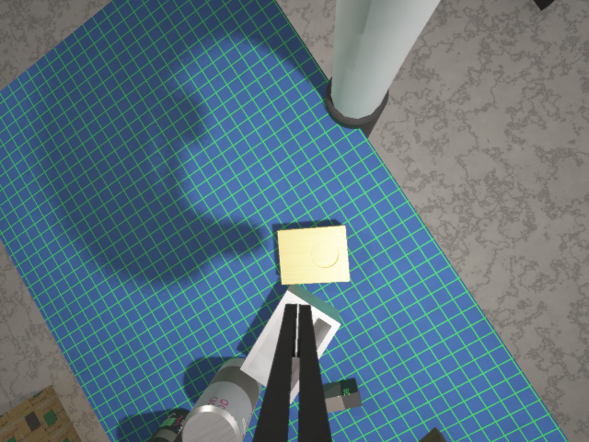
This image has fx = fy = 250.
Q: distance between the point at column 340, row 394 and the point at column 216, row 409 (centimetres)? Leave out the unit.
16.9

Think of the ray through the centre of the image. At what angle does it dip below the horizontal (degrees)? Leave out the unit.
83

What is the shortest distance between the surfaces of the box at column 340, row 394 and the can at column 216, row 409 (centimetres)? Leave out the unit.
9.4

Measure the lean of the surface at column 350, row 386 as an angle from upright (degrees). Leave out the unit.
0

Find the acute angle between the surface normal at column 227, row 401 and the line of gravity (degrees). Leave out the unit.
90

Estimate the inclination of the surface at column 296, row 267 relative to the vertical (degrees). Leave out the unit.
90

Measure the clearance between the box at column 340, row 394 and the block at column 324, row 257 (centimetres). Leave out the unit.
15.6

